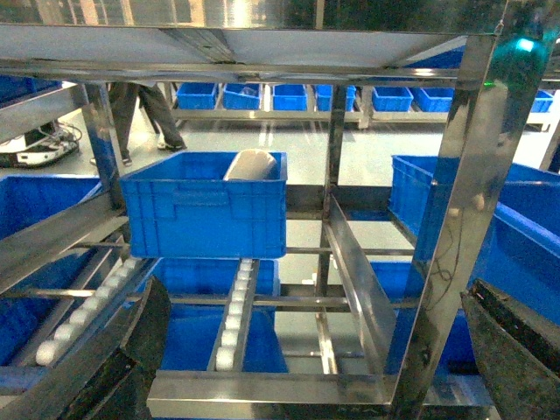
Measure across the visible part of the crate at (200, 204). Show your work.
True size ≈ 30.1 cm
Endpoints: (127, 204), (285, 206)
Apparent size = √((285 − 127)² + (206 − 204)²) = 158 px
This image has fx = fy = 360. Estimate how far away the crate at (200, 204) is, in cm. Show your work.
Distance = focal length × true size ÷ apparent size = 360 × 30.1 ÷ 158 = 68.6 cm
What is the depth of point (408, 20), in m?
0.208
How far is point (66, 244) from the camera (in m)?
0.823
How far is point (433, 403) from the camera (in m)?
0.408
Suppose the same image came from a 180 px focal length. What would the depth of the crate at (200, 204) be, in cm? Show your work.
Distance = focal length × true size ÷ apparent size = 180 × 30.1 ÷ 158 = 34.3 cm
